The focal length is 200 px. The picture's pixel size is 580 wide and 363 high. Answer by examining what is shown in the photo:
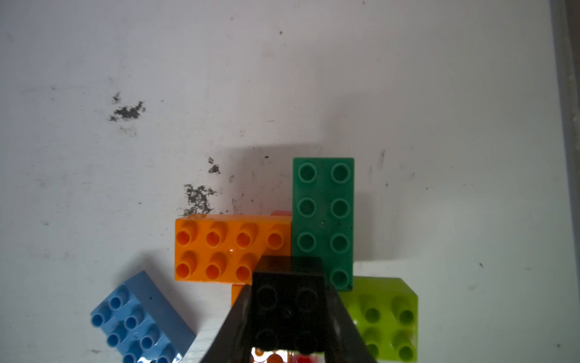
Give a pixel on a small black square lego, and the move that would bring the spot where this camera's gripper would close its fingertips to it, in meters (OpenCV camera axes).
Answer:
(287, 298), offset (-0.001, -0.007, -0.016)

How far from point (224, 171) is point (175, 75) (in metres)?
0.081

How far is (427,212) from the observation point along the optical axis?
0.152 metres

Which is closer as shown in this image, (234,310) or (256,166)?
(234,310)

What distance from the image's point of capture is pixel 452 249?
15.1 cm

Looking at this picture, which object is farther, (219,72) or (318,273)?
(219,72)

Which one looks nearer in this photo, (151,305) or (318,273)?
(318,273)

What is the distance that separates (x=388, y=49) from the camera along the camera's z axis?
15.6 cm

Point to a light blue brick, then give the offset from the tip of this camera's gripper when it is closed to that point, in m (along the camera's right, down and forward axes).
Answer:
[141,321], offset (-0.102, 0.041, 0.045)

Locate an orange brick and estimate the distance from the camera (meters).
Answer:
(228, 248), 0.108 meters

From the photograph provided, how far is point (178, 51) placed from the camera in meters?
0.161

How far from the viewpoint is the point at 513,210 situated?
151 mm

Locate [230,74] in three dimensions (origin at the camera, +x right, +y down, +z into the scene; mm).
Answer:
(-45, -76, 159)

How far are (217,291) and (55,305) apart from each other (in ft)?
0.425

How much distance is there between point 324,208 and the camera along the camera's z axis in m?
0.102

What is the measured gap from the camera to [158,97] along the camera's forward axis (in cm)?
16.0

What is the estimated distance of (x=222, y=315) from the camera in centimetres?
15.8

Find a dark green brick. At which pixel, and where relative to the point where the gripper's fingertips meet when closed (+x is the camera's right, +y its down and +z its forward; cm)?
[323, 214], offset (1.7, -3.4, 0.7)

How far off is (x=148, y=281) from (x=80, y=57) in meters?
0.175

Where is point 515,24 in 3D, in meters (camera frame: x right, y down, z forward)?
(0.172, -0.109, 0.154)

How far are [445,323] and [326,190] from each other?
0.471 ft

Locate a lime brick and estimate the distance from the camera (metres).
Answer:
(387, 316), 0.100 metres
